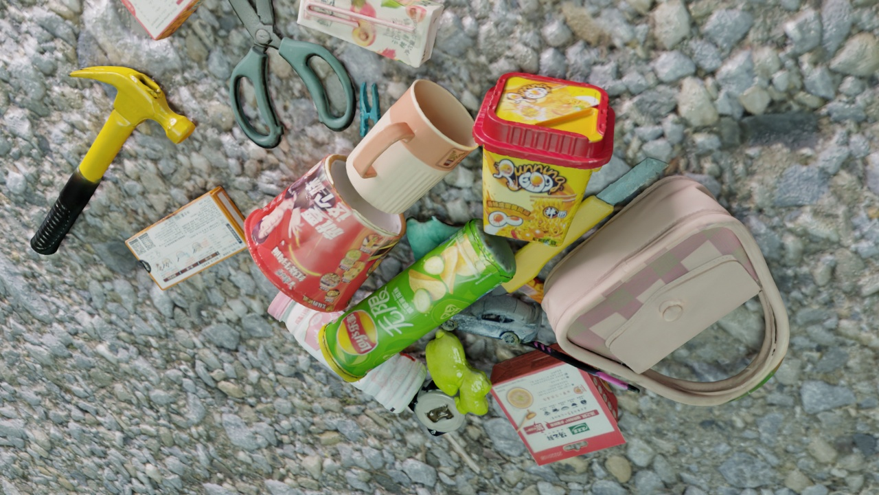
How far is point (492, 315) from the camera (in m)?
0.665
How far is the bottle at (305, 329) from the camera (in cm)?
74.5
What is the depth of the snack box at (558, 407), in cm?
72.4
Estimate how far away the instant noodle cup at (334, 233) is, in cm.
63.4
